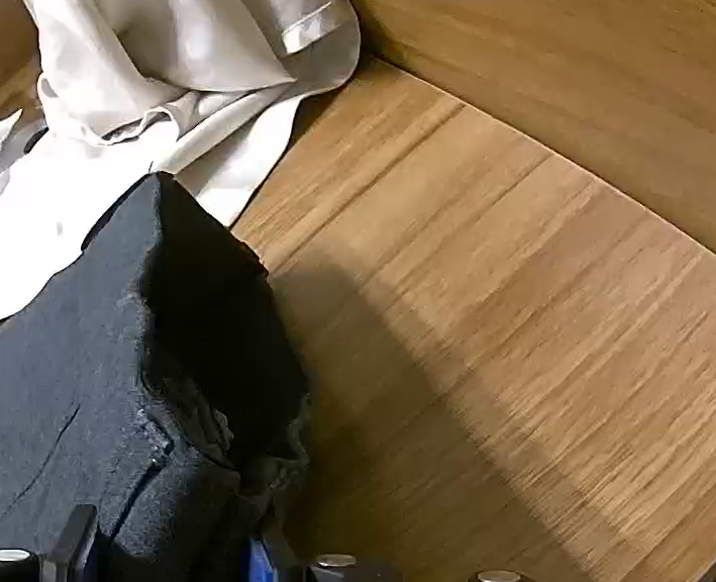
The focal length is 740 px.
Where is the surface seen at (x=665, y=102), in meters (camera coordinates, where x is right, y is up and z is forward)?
(0.088, 0.052, 0.197)

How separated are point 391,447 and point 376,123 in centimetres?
15.1

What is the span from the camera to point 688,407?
206mm

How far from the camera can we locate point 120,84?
356 millimetres

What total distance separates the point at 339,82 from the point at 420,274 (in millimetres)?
121

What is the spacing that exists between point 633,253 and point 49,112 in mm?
354

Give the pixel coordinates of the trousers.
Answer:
(112, 354)

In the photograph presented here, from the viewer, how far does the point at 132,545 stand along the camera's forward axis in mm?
128

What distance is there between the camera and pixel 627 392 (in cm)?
21.6

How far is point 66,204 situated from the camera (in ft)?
1.265

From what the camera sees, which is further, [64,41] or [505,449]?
[64,41]

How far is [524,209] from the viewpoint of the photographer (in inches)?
10.62

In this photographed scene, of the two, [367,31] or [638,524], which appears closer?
[638,524]

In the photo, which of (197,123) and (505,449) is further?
(197,123)

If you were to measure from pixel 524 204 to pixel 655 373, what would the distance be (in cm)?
8.2

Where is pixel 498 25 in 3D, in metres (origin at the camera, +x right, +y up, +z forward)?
(0.051, 0.088, 0.245)

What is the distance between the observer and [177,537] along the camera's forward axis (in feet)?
0.426

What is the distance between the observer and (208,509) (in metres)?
0.133
